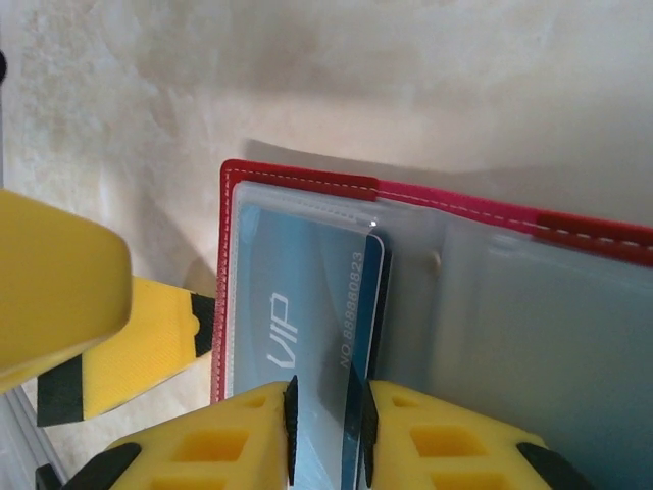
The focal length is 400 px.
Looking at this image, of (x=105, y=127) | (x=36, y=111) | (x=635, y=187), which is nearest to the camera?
(x=635, y=187)

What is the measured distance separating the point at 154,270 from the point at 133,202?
0.04 metres

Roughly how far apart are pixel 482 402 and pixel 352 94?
3.26 inches

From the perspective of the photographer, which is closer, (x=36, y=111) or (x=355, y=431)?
(x=355, y=431)

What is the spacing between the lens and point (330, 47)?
0.11 m

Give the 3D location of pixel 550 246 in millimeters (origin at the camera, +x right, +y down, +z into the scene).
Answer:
(44, -1, 78)

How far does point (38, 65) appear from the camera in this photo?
288 millimetres

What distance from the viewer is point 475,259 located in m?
0.09

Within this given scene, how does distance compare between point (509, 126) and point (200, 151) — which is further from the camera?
point (200, 151)

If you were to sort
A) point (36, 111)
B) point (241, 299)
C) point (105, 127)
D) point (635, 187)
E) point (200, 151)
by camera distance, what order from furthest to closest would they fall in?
point (36, 111), point (105, 127), point (200, 151), point (241, 299), point (635, 187)

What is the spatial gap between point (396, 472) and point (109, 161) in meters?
0.22

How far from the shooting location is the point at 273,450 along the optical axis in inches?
2.59

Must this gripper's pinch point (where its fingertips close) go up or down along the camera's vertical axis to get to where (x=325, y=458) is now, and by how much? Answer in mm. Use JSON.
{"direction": "down", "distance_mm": 19}

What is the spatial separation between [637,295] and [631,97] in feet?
0.11

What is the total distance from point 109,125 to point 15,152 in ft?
0.67

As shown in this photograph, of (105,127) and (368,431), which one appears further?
(105,127)

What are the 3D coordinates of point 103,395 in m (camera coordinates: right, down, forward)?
(-0.081, 0.053, 0.143)

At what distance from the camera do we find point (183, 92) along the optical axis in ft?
0.54

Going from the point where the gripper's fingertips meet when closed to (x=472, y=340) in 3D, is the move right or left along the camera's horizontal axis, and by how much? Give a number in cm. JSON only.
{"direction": "right", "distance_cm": 3.1}

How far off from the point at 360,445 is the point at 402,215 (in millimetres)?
56

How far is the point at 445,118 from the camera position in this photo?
0.09 meters

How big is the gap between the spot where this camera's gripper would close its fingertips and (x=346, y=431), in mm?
12

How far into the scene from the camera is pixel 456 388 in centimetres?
8.9

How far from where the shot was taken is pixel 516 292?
8.0 cm

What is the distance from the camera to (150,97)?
182 mm

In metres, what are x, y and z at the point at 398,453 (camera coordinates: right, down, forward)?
(0.011, 0.031, 0.060)

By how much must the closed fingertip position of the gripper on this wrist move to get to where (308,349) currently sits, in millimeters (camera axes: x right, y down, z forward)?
(-5, -9, 13)
